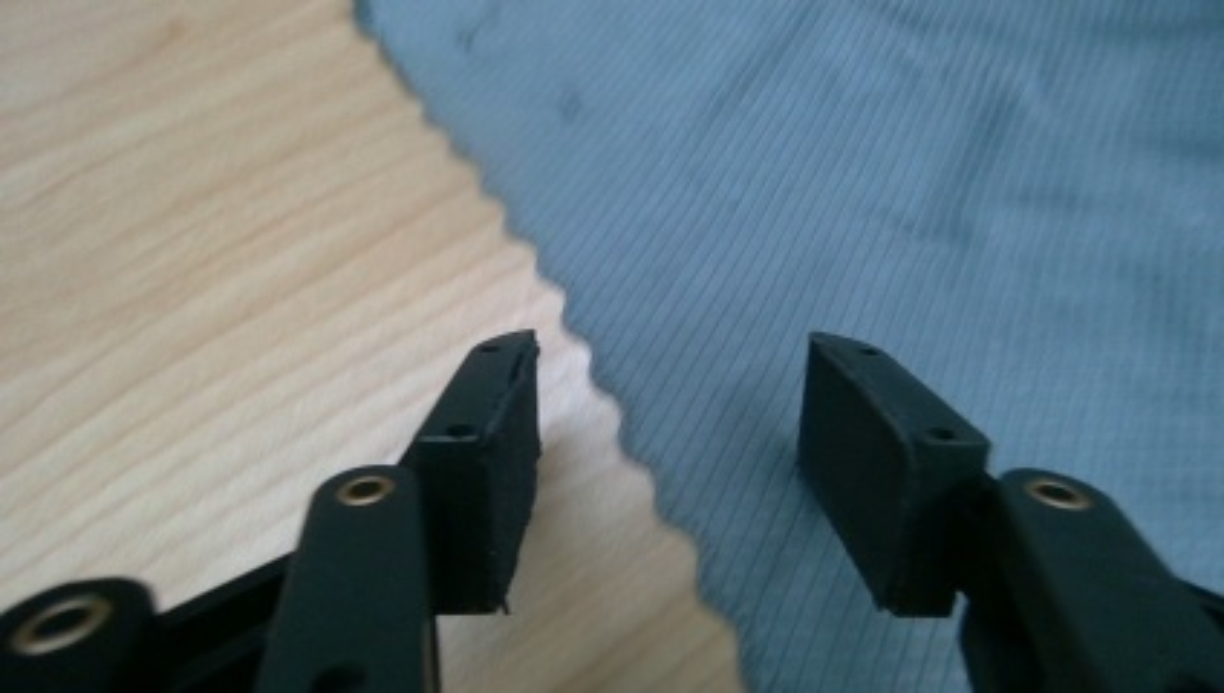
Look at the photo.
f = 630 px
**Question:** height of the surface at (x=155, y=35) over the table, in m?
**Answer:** 0.000 m.

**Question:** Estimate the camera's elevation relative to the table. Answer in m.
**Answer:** 0.108 m.

